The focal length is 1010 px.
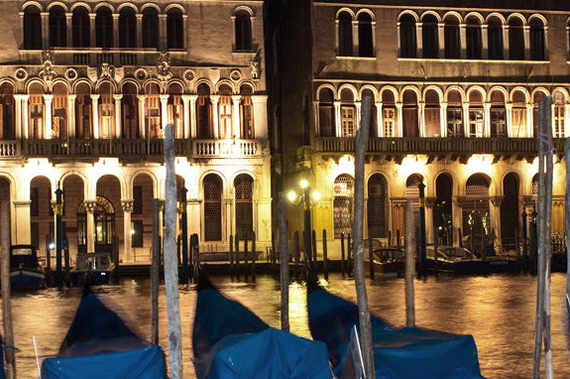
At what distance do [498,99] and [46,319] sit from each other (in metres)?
21.0

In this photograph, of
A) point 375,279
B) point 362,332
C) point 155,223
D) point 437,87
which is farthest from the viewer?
point 437,87

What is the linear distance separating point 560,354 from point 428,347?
4.67m

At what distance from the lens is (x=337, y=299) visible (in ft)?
39.9

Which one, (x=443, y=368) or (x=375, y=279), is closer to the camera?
(x=443, y=368)

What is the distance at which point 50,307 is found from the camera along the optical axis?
22.0 meters

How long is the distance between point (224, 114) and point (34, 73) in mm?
6229

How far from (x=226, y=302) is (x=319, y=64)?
22436 millimetres

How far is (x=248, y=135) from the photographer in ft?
109

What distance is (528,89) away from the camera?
117 ft

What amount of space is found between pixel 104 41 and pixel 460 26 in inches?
480

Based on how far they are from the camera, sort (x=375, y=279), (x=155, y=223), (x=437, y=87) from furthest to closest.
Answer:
(x=437, y=87)
(x=375, y=279)
(x=155, y=223)

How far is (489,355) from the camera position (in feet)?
45.4

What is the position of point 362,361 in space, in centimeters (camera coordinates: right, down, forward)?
(64, 141, 828)

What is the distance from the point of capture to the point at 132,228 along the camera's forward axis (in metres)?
33.5

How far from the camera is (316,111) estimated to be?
33556 millimetres

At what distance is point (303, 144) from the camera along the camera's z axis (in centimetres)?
3481

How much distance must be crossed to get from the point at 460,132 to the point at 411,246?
72.3 feet

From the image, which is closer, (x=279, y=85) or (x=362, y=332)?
(x=362, y=332)

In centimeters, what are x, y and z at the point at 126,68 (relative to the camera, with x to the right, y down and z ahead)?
(-512, -389, 3253)

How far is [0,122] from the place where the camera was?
3175 cm

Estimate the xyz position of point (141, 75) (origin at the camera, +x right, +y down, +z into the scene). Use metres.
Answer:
(-4.65, -3.67, 32.57)
